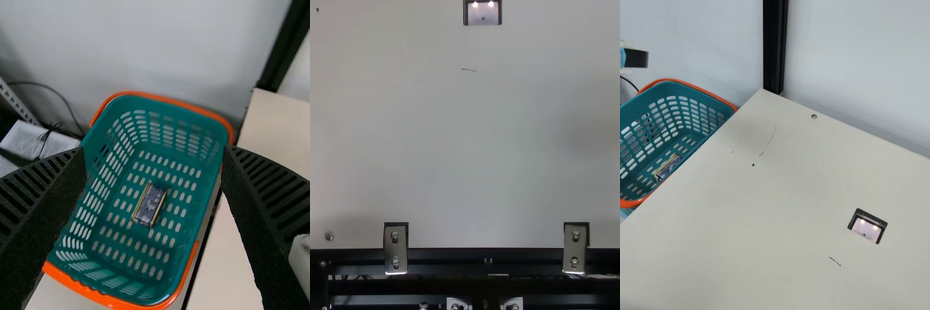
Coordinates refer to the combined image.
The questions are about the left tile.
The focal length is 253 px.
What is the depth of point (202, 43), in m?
0.530
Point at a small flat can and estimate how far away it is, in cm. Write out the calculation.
Pixel: (148, 204)
Endpoints: (140, 224), (157, 187)
Size in pixels = sqrt((157 - 140)**2 + (224 - 187)**2) = 41 px
Physical size ~ 9.5 cm
Distance from the camera = focal length * physical size / size in pixels = 253 * 9.5 / 41 = 58.6 cm
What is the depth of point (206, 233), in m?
0.397
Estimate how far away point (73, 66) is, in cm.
75.7
